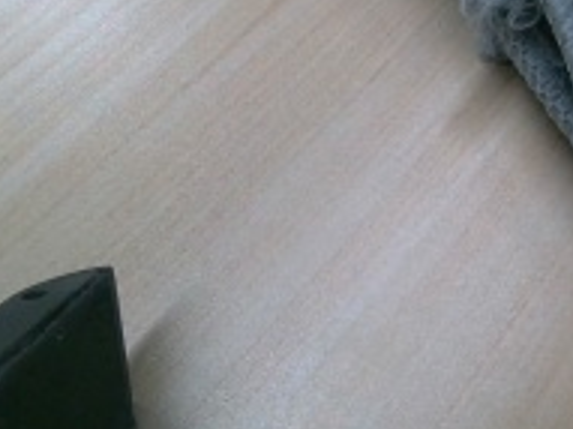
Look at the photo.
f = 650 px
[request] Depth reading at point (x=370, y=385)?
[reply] 4.0 inches
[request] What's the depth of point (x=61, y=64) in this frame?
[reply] 5.5 inches
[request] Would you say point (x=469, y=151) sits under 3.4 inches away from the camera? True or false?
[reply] false
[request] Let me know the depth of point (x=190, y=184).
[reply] 4.9 inches
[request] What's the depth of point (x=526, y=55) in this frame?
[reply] 4.7 inches
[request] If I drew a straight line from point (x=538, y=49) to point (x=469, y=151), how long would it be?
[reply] 0.9 inches
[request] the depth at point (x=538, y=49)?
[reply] 4.7 inches
